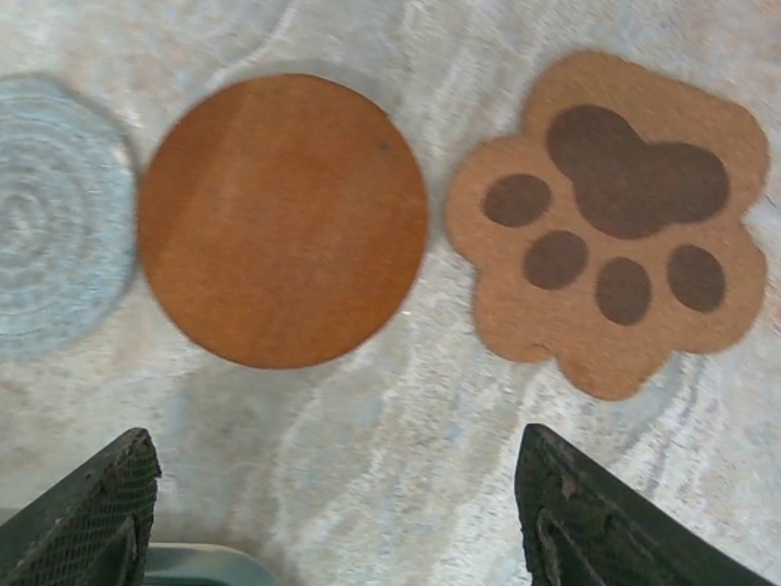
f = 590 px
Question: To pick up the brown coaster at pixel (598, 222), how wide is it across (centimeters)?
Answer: I'd put it at 11.7 cm.

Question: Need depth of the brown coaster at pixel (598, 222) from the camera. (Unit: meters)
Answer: Looks like 0.214 m.

